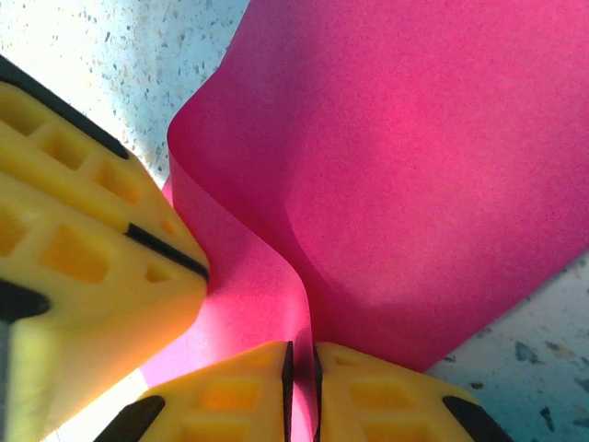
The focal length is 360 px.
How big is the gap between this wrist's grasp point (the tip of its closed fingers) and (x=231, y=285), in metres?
0.028

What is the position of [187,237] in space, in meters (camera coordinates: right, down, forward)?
(-0.027, 0.003, 0.088)

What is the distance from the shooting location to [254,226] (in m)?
0.098

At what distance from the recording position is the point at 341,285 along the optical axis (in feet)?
0.278

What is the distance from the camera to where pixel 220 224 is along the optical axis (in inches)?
4.04

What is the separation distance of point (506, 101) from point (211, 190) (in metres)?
0.076

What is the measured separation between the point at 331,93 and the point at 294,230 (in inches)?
1.34

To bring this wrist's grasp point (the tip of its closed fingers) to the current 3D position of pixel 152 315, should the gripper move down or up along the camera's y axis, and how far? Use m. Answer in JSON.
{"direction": "up", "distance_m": 0.018}

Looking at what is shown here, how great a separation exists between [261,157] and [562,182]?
66 millimetres

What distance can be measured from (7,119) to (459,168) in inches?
3.57

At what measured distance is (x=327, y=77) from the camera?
0.276 feet

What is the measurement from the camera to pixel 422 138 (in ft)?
0.238

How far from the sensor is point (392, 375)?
0.228ft

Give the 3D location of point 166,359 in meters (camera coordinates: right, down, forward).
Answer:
(-0.046, 0.048, 0.128)

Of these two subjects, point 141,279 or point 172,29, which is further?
point 172,29

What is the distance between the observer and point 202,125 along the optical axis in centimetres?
10.8

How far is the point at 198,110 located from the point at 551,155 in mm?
90

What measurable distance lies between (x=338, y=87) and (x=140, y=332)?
6.7 centimetres

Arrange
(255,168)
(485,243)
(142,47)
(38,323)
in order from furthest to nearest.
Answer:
1. (142,47)
2. (255,168)
3. (485,243)
4. (38,323)

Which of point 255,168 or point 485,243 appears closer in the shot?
point 485,243

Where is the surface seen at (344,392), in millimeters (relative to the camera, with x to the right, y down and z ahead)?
(9, 30, 63)

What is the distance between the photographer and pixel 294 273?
9.1 centimetres

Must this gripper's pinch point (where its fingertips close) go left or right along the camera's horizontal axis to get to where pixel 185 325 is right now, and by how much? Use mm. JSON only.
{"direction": "left", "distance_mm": 27}

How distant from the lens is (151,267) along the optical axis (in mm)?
71

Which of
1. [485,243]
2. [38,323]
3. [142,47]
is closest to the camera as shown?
[38,323]

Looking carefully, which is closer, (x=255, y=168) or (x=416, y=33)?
(x=416, y=33)

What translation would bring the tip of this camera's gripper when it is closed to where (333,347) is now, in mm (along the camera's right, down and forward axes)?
(7, -6, -10)
